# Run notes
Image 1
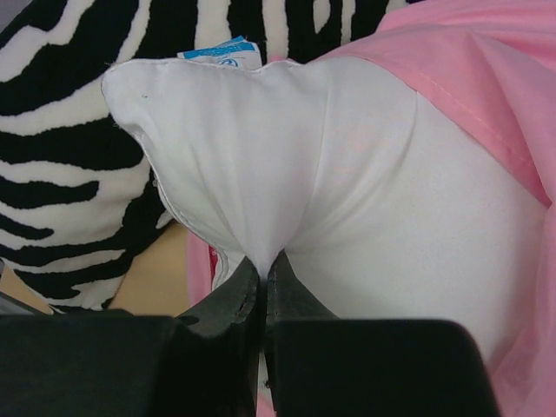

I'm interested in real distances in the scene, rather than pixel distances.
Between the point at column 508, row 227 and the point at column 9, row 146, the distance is 18.5in.
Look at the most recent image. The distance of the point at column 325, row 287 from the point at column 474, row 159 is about 4.1in.
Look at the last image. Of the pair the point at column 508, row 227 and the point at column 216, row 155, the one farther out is the point at column 508, row 227.
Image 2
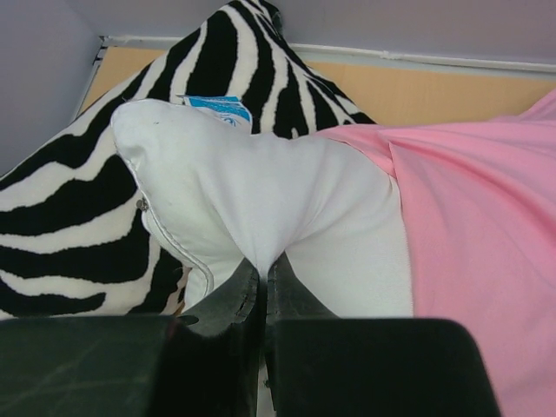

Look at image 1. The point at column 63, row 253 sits 16.4in from the camera.
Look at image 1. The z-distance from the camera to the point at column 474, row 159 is 7.1in.
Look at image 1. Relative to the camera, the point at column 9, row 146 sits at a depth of 14.8in.
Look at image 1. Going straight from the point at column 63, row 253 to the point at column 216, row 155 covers 14.4in.
